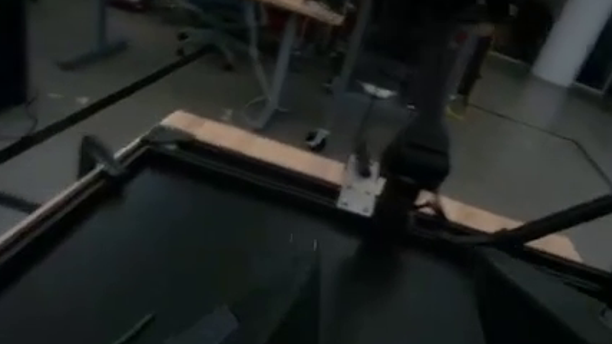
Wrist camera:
Which of point (36,337) and point (611,35) is at the front, depth-wise? Point (36,337).
how far away is point (390,146) from the camera in this shot Approx. 0.65 meters.
When you look at this photo, can you tell me which of the two, point (297,5) or point (48,198), is positioned farther away from the camera that took it? Point (297,5).
What's the spatial distance between point (29,268) and point (36,337)? Approx. 0.09 meters.
Let me know the depth of point (222,98). Approx. 3.29 meters.
Between point (390,146) and point (48,198), what's the distance? Approx. 1.74 meters.
